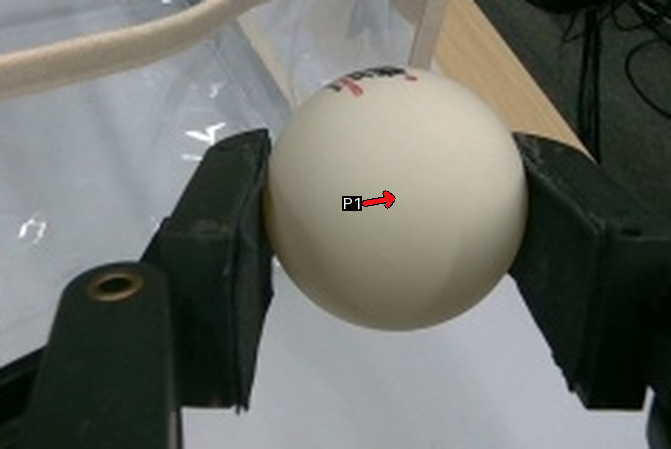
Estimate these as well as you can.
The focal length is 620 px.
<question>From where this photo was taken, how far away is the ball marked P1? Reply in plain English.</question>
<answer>The depth is 0.081 meters.</answer>
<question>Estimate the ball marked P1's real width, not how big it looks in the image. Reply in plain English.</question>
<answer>Best guess: 0.036 meters.</answer>
